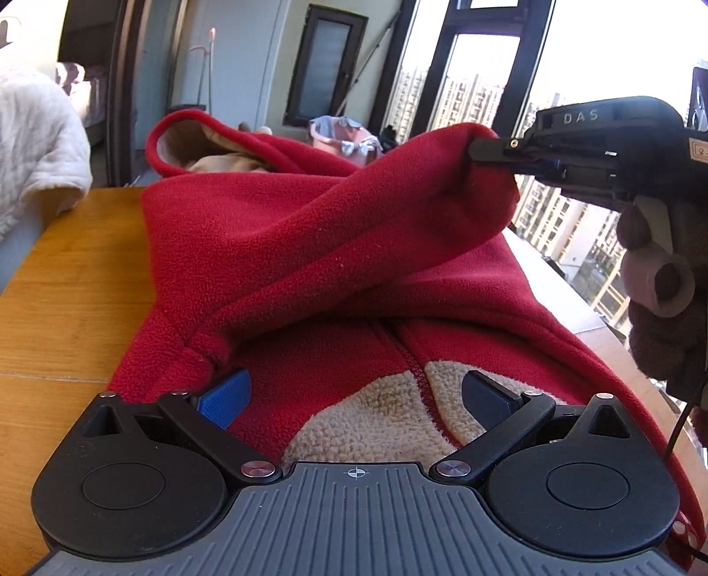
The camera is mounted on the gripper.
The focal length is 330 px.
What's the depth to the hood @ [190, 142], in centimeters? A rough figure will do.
28 centimeters.
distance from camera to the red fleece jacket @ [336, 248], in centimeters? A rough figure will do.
16 centimeters.
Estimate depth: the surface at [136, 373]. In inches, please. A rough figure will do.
4 inches.
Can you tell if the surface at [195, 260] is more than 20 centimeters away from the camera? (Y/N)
N.
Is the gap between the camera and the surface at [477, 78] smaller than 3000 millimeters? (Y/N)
Y.
